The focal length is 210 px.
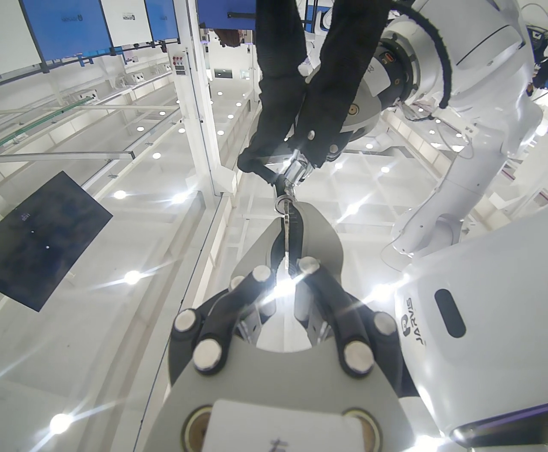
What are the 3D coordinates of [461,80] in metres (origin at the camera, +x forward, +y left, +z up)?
(0.189, -0.177, 0.135)

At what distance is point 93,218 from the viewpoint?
2.978 m

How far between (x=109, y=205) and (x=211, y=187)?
2051 mm

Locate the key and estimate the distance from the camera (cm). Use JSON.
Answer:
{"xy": [286, 238], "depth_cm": 11.3}

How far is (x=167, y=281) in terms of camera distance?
360.1 cm

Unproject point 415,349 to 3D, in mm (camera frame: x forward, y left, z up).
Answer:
(299, -204, -195)

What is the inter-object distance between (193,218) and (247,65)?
459.0cm

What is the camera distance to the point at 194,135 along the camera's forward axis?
4.454m

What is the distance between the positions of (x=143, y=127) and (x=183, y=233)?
11.049 feet

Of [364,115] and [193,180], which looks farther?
[193,180]

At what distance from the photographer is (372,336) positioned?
6.9 cm

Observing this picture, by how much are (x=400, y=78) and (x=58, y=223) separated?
390.3 cm

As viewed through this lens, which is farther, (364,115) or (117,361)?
(117,361)

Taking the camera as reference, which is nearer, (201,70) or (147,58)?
(201,70)

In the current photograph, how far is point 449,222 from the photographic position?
43.9 centimetres

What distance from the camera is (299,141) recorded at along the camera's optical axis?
0.172 m

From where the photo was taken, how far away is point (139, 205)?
415.4 centimetres

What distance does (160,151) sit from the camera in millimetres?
5101

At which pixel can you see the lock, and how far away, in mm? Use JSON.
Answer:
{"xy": [296, 170], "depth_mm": 186}
